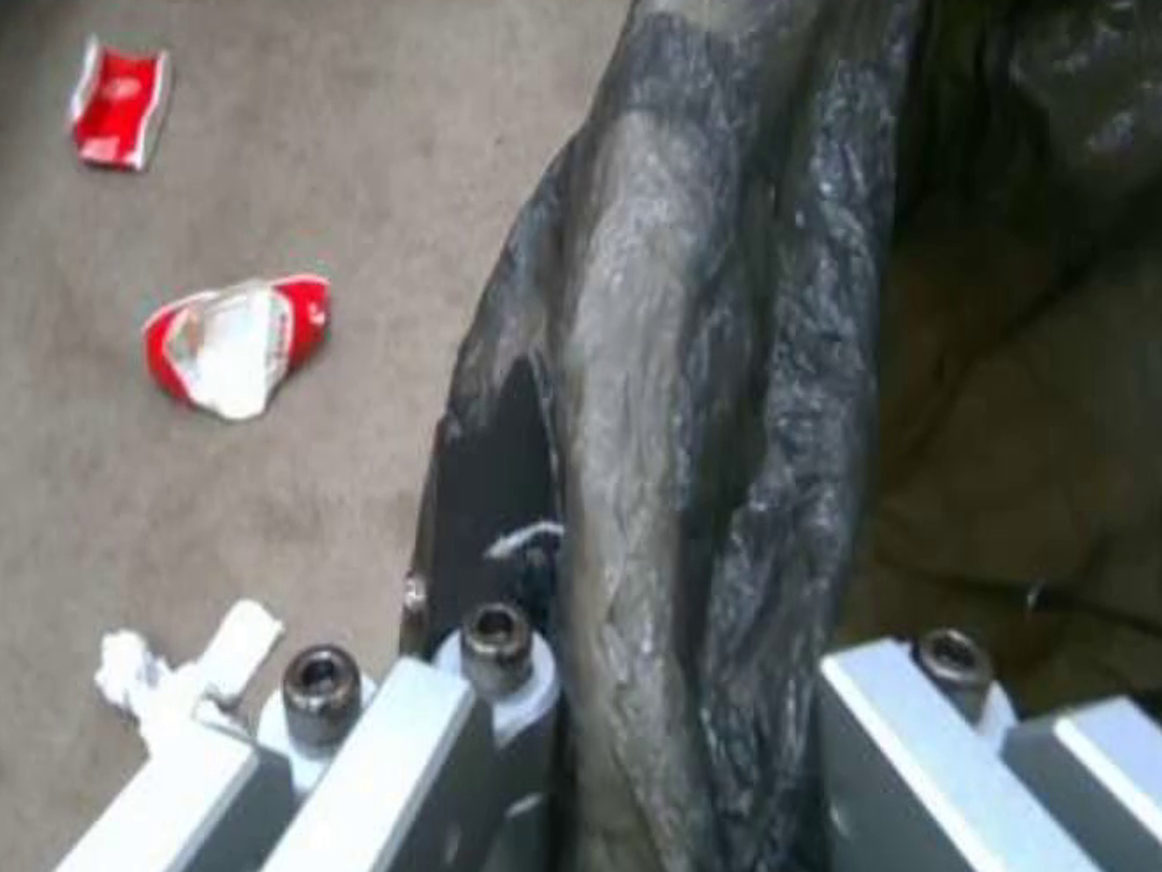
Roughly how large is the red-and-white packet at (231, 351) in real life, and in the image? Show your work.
Real size ~ 14.6 cm
Opposite edges: (146, 362), (321, 340)
Size in pixels = sqrt((321 - 146)**2 + (362 - 340)**2) = 176 px
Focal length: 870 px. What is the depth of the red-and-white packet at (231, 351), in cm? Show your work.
Depth = focal length * real size / size in pixels = 870 * 14.6 / 176 = 72.2 cm
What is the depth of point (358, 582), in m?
0.613
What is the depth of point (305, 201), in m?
0.865
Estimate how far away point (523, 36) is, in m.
1.027
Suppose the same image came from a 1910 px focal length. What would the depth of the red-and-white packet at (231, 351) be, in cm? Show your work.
Depth = focal length * real size / size in pixels = 1910 * 14.6 / 176 = 158.4 cm
